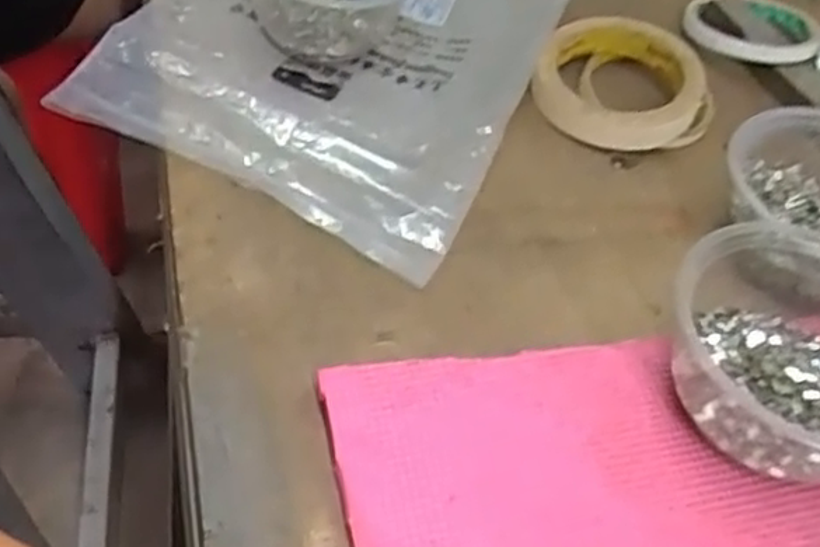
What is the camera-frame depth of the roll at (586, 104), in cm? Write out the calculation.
Edges: (530, 85), (708, 86)
Physical size parallel to the image plane ≈ 11.1 cm
Apparent size = √((708 − 530)² + (86 − 85)²) = 178 px
Focal length ≈ 920 px
Distance = focal length × physical size / apparent size = 920 × 11.1 / 178 = 57.4 cm
